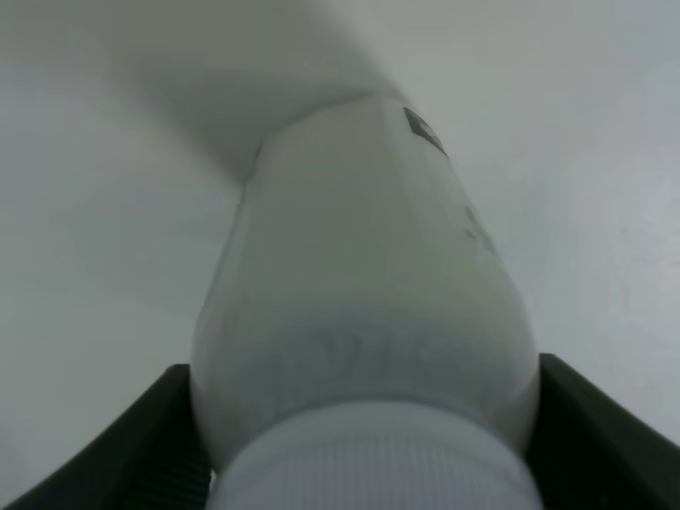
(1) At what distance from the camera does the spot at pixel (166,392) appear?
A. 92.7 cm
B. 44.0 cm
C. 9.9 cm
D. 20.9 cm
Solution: C
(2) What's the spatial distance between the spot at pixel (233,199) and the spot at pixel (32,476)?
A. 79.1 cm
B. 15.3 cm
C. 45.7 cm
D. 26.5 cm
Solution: B
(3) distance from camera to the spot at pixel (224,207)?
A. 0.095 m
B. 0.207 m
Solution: B
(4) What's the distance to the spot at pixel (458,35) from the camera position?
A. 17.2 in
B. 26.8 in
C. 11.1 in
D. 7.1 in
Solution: D
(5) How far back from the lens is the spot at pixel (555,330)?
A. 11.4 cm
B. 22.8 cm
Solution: B
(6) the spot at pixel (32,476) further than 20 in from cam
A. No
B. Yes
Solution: A
